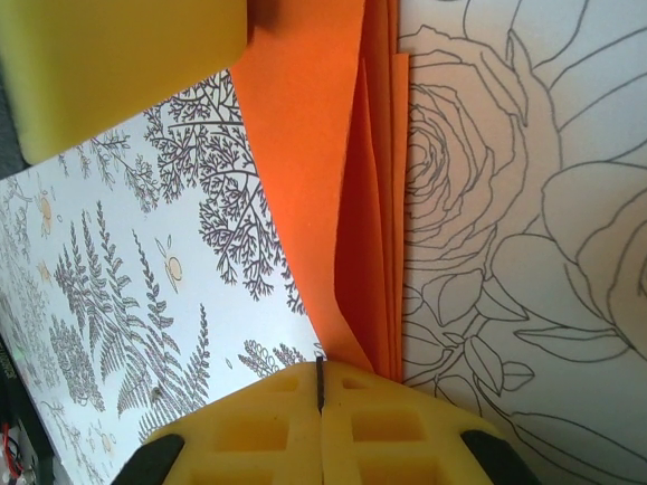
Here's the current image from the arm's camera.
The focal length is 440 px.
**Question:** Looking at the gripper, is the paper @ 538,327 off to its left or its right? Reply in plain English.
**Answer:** Relative to the gripper, the paper @ 538,327 is on the right.

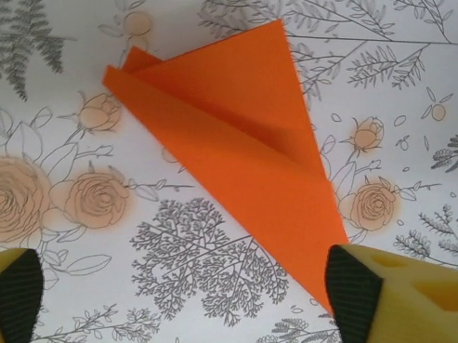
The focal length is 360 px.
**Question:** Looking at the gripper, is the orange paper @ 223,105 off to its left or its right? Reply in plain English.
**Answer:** Relative to the gripper, the orange paper @ 223,105 is on the right.

